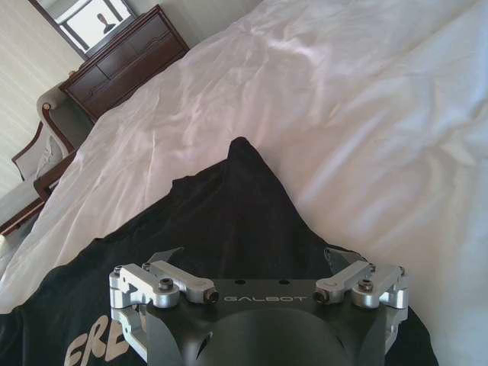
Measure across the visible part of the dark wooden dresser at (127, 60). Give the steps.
Real size ~ 106.2 cm
Edges: (75, 101), (173, 26)
Apparent size = sqrt((173 - 75)**2 + (101 - 26)**2) = 123 px
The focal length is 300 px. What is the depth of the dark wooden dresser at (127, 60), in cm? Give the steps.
Distance from the camera = focal length * real size / apparent size = 300 * 106.2 / 123 = 259.0 cm
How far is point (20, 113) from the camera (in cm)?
291.5
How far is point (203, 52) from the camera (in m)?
1.143
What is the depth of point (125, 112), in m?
1.161
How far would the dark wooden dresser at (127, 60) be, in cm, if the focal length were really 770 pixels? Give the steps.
Distance from the camera = focal length * real size / apparent size = 770 * 106.2 / 123 = 664.8 cm
